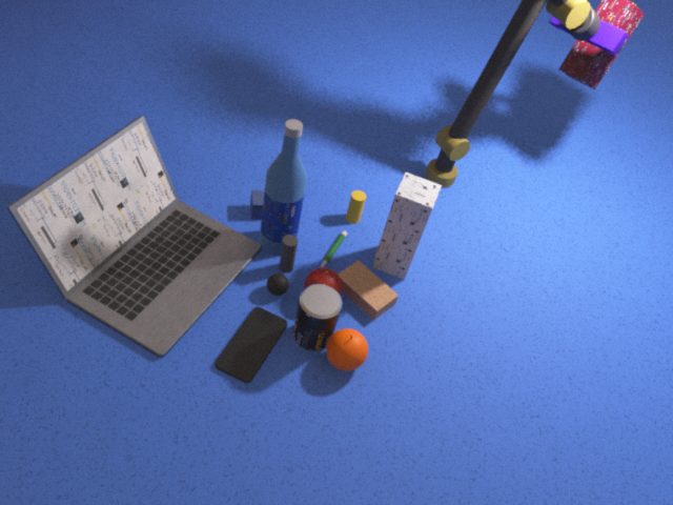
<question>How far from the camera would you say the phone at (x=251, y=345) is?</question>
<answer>109.3 centimeters</answer>
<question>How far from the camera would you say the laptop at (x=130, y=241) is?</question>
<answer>119.7 centimeters</answer>
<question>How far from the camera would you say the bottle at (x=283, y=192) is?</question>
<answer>112.1 centimeters</answer>
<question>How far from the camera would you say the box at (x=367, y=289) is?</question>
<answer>119.4 centimeters</answer>
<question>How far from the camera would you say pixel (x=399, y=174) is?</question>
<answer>149.0 centimeters</answer>
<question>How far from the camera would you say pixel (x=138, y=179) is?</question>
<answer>119.1 centimeters</answer>
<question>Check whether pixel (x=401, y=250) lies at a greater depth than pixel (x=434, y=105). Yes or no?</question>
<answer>no</answer>
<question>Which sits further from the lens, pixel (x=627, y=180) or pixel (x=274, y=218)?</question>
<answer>pixel (x=627, y=180)</answer>
